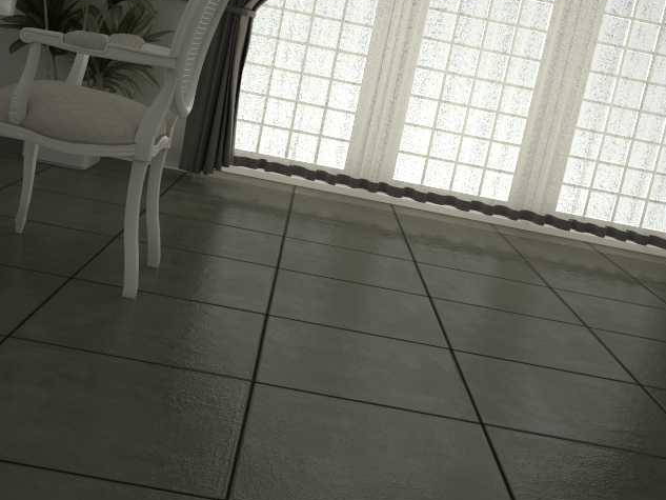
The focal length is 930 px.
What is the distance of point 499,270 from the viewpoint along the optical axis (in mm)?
4283

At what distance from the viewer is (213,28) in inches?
119

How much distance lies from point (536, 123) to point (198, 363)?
10.7 feet

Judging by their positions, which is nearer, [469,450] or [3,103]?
[469,450]

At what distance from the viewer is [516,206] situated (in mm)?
5210

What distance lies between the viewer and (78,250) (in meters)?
3.19

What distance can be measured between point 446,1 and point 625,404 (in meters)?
2.88

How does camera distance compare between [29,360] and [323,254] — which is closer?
[29,360]

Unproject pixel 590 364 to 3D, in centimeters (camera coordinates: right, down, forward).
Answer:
(85, 38, 307)

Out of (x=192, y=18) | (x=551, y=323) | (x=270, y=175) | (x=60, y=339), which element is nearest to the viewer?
(x=60, y=339)

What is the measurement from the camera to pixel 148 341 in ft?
8.06

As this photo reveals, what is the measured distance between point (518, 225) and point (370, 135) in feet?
3.63

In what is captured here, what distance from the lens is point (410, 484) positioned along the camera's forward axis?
194 centimetres

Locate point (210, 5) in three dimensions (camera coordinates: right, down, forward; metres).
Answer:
(-0.36, -0.73, 2.74)

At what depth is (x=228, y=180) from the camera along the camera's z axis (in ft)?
17.2

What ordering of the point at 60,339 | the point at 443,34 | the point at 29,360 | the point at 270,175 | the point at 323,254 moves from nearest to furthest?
the point at 29,360
the point at 60,339
the point at 323,254
the point at 443,34
the point at 270,175

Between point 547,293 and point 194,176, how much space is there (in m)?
2.12

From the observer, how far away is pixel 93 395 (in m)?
2.06

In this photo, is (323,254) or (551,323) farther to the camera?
(323,254)

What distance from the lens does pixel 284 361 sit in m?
2.52

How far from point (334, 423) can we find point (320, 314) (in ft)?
2.85

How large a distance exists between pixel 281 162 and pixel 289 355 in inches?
107

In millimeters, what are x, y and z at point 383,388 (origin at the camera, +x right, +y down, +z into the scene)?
(133, 365, 2462)
